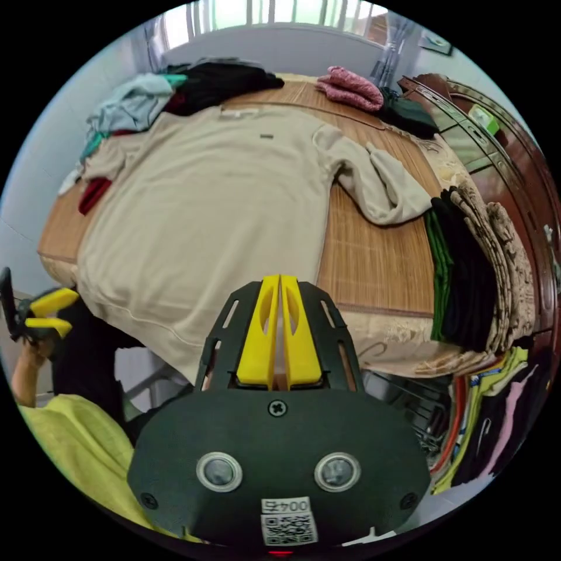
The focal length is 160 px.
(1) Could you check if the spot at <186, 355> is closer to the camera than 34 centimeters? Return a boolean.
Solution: true
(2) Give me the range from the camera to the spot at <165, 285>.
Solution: 24.5 centimeters
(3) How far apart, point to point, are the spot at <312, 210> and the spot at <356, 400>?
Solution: 29.8 centimeters
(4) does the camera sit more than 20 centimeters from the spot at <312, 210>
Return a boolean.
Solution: true
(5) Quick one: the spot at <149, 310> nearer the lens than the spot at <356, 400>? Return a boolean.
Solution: false
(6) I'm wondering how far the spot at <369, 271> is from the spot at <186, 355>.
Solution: 36.3 centimeters
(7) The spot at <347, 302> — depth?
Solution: 24.0 centimeters
